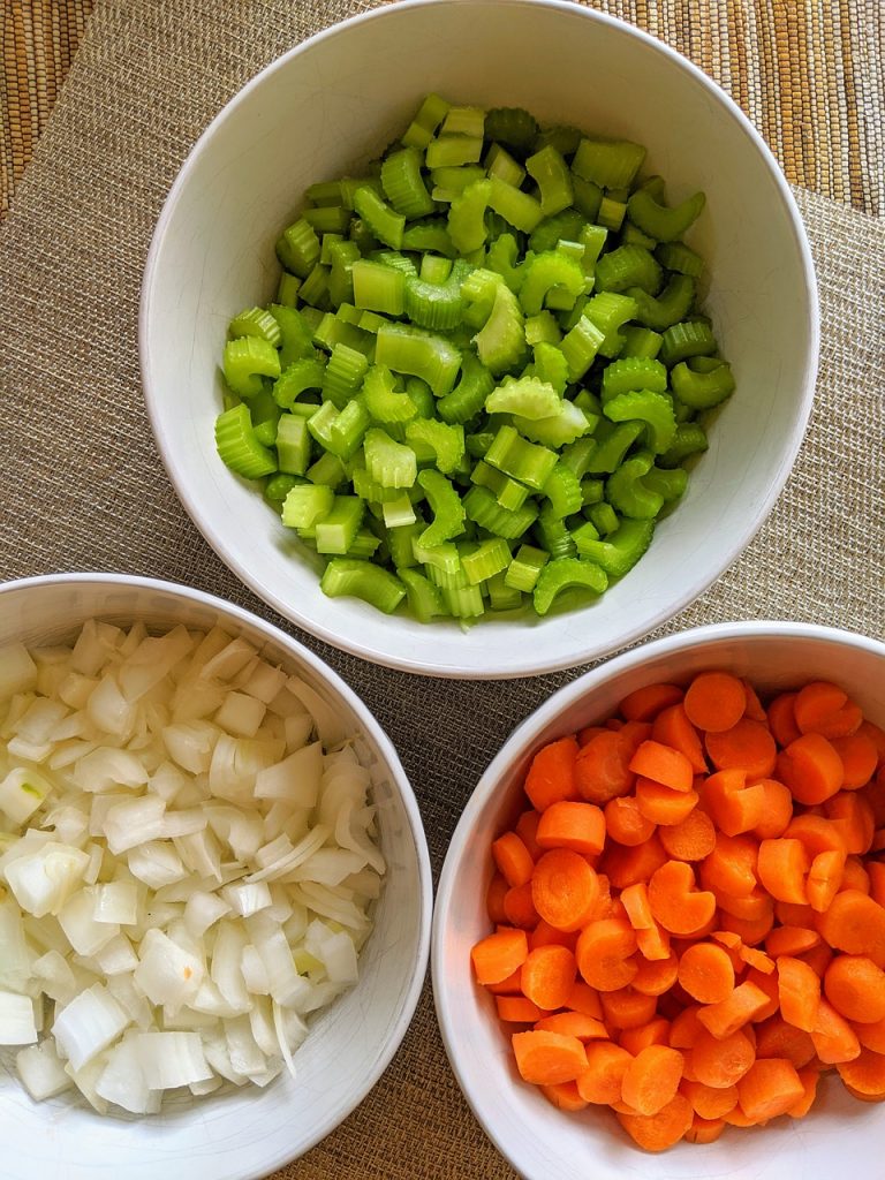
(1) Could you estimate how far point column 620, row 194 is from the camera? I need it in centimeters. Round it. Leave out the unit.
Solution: 46
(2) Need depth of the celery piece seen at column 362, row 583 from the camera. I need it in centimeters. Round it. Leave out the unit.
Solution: 45
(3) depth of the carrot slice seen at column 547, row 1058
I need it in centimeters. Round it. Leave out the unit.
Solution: 44
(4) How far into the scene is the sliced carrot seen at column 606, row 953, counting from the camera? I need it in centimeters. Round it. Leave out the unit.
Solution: 44
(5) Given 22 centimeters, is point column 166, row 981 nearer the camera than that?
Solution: Nope
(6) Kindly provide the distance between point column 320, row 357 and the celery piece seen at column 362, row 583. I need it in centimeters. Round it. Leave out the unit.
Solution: 7
